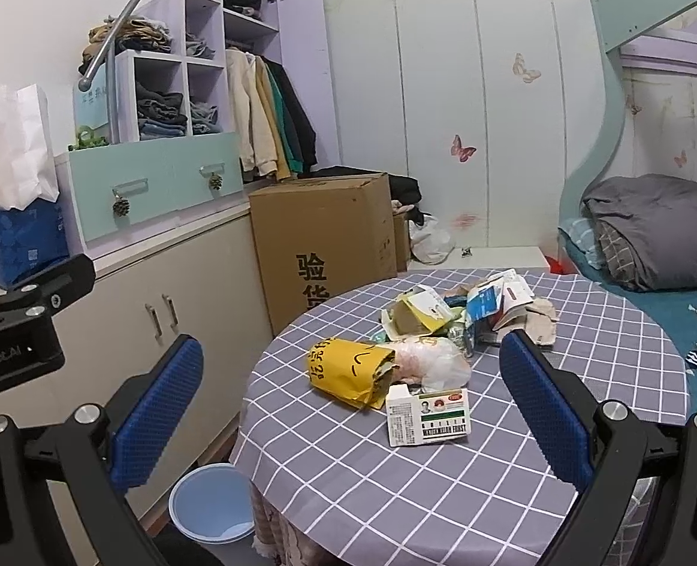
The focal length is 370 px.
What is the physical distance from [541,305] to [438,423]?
0.930 ft

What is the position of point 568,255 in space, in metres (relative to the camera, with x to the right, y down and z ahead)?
(0.995, -0.095, 1.462)

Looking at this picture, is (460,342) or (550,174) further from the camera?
(550,174)

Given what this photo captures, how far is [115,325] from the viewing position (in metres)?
0.78

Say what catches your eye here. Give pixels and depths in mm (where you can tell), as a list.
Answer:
- clear plastic bag (433, 362)
- yellow paper bag (349, 371): 363 mm
- white carton (427, 415): 315 mm
- grey checked cloth (409, 485): 272 mm

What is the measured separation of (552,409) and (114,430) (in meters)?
0.11

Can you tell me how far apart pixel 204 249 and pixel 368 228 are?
1.719ft

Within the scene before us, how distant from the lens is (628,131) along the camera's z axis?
1.28 meters

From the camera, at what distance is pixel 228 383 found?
122.8 centimetres

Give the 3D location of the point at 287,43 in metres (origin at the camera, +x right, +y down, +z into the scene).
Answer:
(-0.312, -1.189, 1.553)

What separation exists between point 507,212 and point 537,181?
0.707 ft

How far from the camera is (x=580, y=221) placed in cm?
143.5

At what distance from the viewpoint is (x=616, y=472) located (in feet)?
0.17

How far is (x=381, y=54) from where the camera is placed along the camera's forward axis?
1.53 meters

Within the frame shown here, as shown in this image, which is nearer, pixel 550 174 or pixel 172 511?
pixel 172 511

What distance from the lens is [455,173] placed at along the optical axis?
1663 millimetres

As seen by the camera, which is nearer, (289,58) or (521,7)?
(521,7)

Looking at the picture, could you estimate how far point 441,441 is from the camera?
12.39 inches
